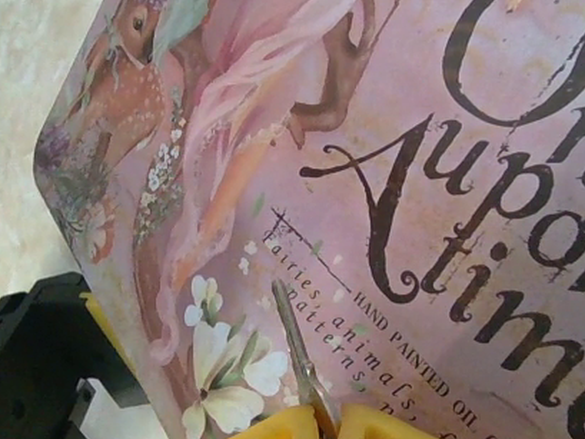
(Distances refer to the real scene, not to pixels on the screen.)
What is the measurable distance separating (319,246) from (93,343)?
15.2 cm

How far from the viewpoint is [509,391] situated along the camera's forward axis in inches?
3.00

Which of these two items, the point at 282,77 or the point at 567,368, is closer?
the point at 567,368

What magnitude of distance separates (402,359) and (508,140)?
0.123ft

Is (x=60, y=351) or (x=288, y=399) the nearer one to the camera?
(x=288, y=399)

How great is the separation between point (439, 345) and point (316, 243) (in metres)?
0.03

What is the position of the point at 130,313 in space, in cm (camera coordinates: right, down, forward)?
(-4.1, 2.4, 14.5)

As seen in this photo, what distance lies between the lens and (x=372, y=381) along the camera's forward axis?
9.2 cm

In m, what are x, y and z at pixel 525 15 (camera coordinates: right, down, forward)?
(0.035, -0.031, 0.083)

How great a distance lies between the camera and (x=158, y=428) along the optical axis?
267mm

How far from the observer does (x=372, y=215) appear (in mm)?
96

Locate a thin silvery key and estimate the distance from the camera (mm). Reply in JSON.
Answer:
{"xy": [299, 356], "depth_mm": 103}

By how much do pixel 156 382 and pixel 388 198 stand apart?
76 mm

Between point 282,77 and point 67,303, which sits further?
point 67,303

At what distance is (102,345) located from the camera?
0.22 meters

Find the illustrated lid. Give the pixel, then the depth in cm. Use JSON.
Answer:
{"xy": [504, 93], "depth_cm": 8.4}

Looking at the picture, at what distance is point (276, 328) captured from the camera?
4.26 inches

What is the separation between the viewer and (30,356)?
208mm

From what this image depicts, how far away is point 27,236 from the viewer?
39.2cm
